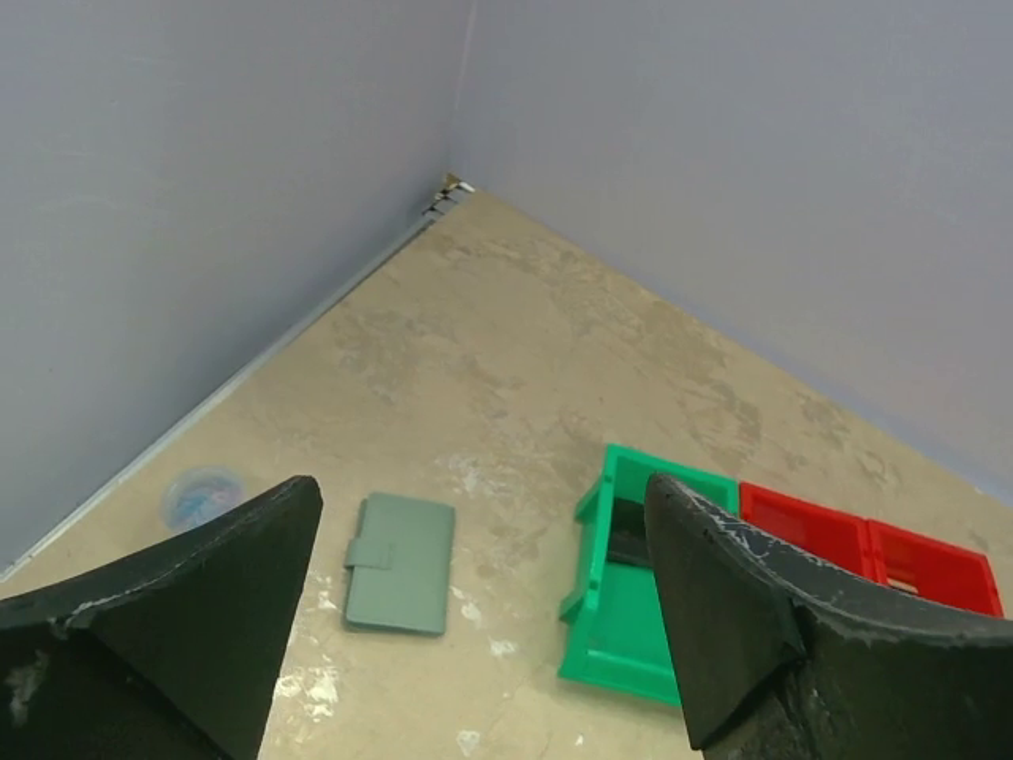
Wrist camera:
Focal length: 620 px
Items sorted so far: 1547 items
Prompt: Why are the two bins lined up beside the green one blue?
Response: Those two bins are red, not blue.

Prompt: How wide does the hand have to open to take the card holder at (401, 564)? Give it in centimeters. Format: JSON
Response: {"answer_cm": 8.3}

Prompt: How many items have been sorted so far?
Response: 1547 items

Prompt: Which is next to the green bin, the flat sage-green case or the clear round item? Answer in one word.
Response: Case

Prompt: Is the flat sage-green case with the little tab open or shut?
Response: Shut

